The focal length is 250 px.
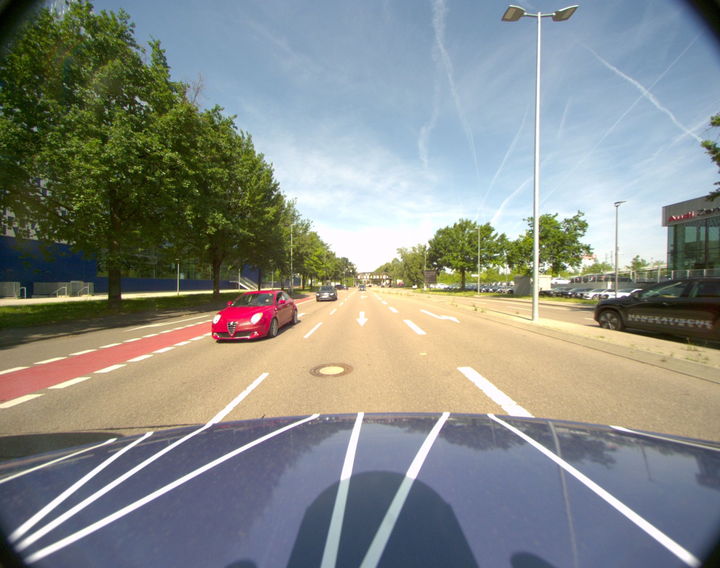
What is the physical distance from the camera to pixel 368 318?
1201 cm

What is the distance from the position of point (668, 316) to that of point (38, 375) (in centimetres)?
1375

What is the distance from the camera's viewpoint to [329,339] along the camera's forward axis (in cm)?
780

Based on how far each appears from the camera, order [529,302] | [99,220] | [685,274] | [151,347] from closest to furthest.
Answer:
[151,347]
[99,220]
[529,302]
[685,274]

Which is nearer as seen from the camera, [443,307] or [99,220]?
[99,220]

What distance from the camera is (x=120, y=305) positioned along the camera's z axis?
14560 millimetres

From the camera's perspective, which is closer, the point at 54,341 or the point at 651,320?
the point at 651,320

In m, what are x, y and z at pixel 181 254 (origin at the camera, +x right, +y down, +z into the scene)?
(-18.76, -3.40, 26.36)

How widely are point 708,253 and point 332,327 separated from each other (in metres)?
67.1

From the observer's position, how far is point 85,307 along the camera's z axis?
16.6 m

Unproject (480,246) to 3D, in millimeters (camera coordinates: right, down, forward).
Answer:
(19553, -6671, 41497)

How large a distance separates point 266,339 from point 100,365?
11.7 feet

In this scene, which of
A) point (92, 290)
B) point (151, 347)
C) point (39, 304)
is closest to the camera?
point (151, 347)

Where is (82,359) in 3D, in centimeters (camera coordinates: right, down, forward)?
(-689, 179, 624)

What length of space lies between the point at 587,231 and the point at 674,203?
57.8 ft

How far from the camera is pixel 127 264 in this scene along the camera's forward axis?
46.8 ft

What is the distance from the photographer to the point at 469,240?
142ft

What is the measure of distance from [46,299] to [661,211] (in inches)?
2520

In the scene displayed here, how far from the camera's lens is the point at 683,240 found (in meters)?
42.8

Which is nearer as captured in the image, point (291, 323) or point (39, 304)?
point (291, 323)

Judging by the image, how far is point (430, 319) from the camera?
1106cm

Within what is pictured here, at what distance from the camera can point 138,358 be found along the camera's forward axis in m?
6.25

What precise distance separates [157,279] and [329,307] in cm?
2979
